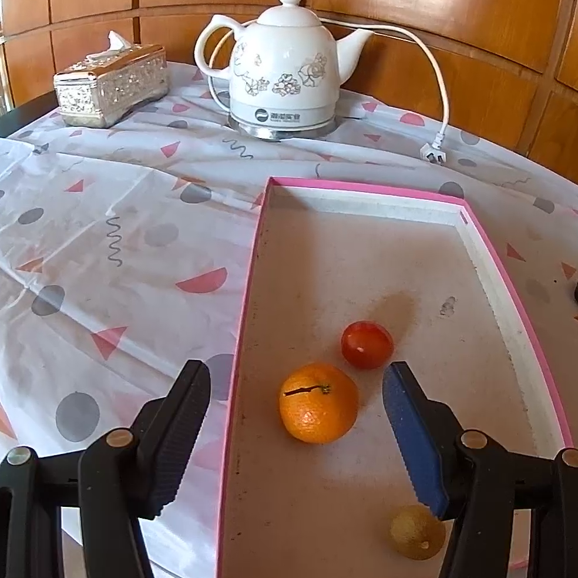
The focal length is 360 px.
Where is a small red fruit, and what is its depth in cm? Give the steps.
Position in the image: (366, 343)
Endpoints: (367, 321), (367, 369)
Apparent span = 369 − 321 = 48 px
Real span ≈ 2.8 cm
Depth = focal length × real span / apparent span = 360 × 2.8 / 48 = 21.0 cm
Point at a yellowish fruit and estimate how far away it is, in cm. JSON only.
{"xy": [417, 533], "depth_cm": 12.4}
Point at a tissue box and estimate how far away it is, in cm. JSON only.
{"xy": [113, 86], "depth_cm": 44.1}
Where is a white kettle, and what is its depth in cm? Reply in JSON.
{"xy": [283, 68], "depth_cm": 38.0}
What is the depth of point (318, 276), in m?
0.265
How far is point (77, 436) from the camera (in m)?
0.163
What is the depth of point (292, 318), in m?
0.235
